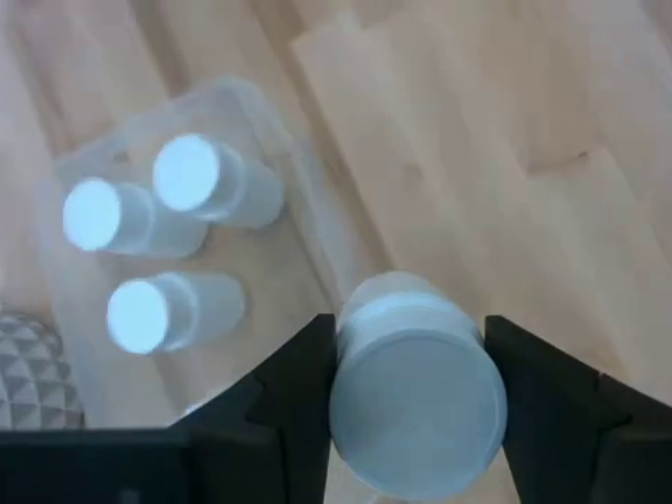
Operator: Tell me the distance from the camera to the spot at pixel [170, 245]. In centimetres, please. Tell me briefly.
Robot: The spot at pixel [170, 245] sits about 26.6 centimeters away.
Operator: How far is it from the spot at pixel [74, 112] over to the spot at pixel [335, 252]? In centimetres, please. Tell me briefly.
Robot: That's roughly 21.5 centimeters.
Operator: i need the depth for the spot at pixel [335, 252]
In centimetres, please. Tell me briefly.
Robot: Close to 27.5 centimeters.
